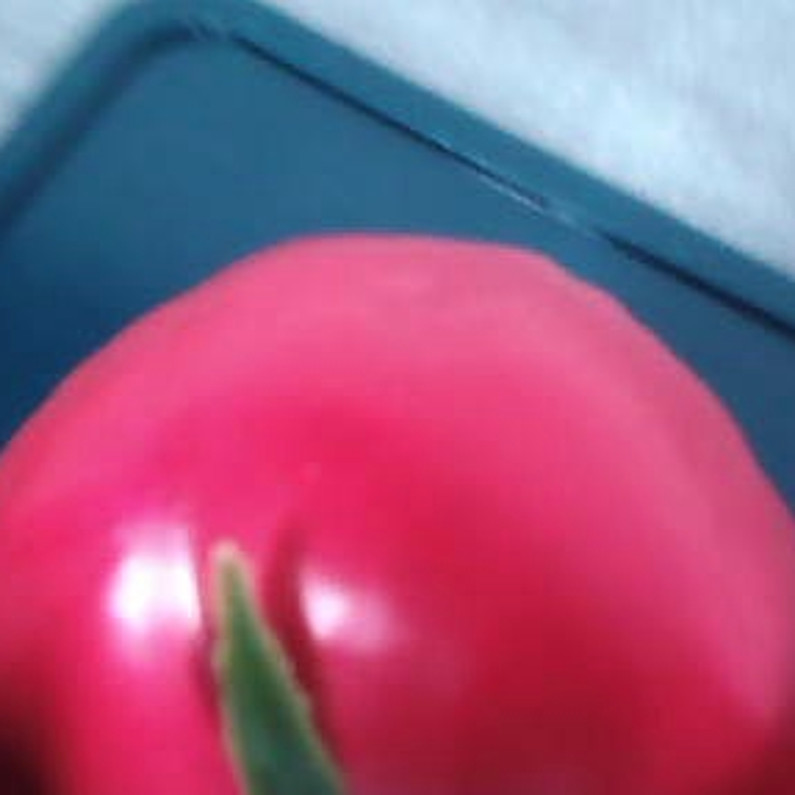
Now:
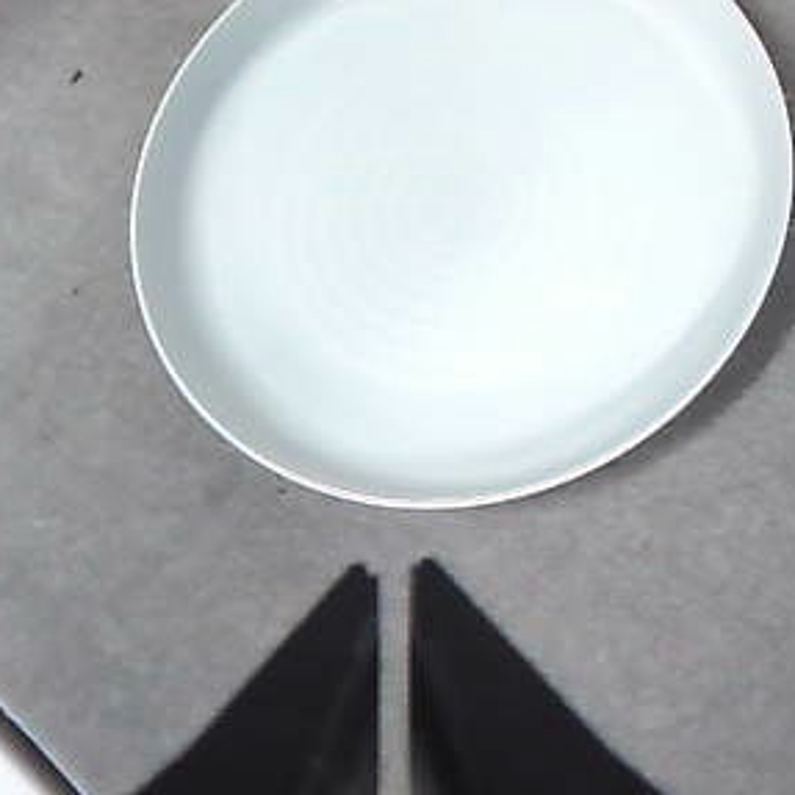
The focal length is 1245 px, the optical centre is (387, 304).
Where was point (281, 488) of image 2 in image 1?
out of view
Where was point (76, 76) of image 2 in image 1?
out of view
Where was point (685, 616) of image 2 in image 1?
out of view
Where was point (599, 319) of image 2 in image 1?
out of view
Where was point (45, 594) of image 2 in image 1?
out of view
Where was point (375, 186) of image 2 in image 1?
out of view
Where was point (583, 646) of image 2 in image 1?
out of view
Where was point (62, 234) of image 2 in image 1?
out of view
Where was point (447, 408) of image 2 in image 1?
out of view
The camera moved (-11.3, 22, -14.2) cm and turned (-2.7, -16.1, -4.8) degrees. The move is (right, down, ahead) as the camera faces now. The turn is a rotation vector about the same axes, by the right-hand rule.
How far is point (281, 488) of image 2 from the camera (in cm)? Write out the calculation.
Same point in image 1: out of view, so can't triangulate
Estimated depth ≈ 34.6 cm
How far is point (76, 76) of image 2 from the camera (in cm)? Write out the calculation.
Same point in image 1: out of view, so can't triangulate
Estimated depth ≈ 41.3 cm
